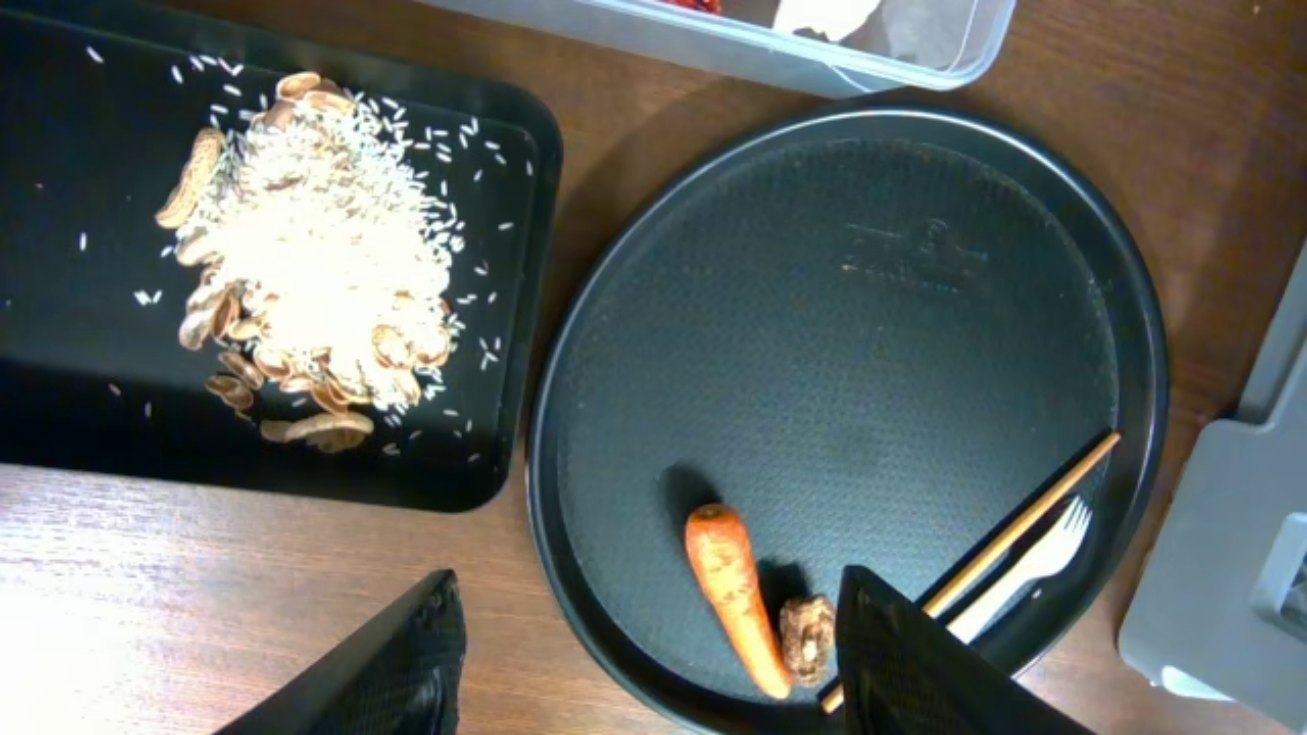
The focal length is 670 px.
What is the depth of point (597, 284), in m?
0.313
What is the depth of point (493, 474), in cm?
32.0
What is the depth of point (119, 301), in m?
0.293
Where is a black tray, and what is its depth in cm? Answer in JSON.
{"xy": [860, 339], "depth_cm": 35.5}
